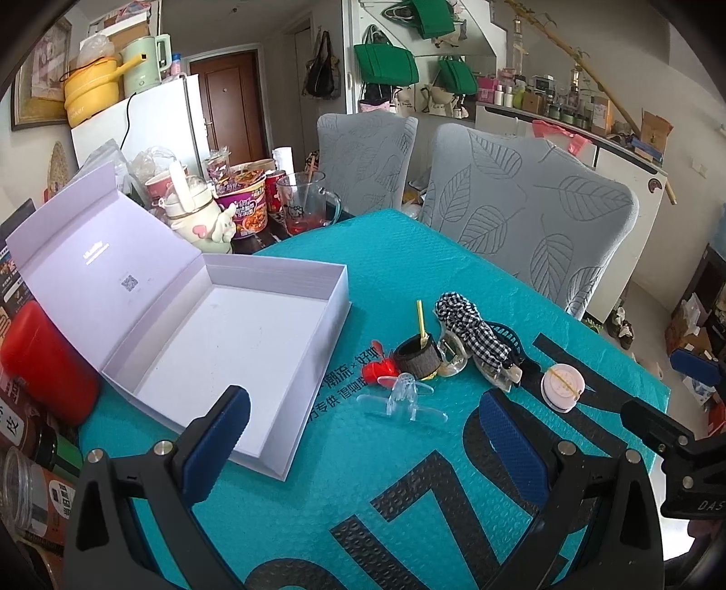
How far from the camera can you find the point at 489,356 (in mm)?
219

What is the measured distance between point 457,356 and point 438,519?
0.148 m

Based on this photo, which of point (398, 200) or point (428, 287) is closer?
point (428, 287)

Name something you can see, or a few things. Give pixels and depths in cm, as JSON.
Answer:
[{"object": "teal mat", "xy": [408, 476], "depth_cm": 19.1}, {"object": "clustered hair clips", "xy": [453, 361], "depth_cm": 25.3}, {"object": "open white box", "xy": [226, 354], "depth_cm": 28.4}]

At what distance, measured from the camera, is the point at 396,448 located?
0.210 metres

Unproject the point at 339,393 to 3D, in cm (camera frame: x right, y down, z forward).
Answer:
(-2.1, 8.1, 25.3)

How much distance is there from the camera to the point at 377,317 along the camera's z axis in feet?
1.068

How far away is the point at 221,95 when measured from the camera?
2488 mm

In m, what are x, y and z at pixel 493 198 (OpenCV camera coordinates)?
(0.260, -0.214, 0.472)

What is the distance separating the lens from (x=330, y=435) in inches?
8.71

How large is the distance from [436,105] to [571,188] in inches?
83.92

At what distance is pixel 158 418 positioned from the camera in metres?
0.195

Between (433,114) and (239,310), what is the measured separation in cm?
234.2

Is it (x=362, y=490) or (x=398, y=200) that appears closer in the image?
(x=362, y=490)

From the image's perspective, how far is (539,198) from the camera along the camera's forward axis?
16.30 inches

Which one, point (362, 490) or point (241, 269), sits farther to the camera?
point (241, 269)

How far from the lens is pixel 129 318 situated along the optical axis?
9.47 inches

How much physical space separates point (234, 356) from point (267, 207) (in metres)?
0.417
